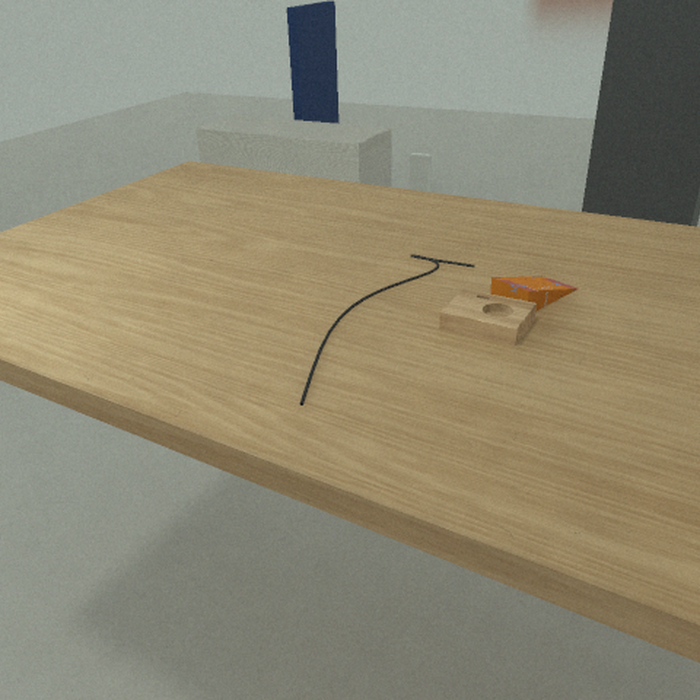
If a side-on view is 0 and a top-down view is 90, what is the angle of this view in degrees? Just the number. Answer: 30
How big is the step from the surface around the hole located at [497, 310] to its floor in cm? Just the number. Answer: 0.8
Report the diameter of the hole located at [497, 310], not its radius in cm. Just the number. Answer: 2.7
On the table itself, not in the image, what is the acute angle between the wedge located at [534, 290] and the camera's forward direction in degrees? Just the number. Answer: 50
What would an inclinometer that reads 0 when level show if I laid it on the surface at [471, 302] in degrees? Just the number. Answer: 0
